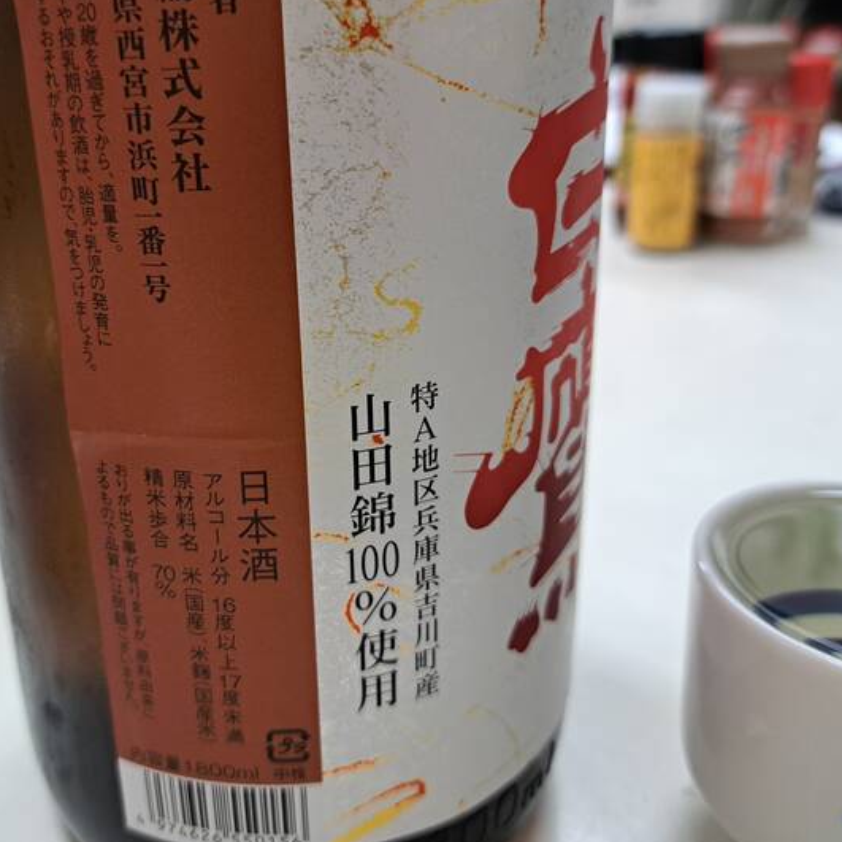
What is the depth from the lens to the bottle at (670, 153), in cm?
56.7
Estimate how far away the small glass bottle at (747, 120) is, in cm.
57.6
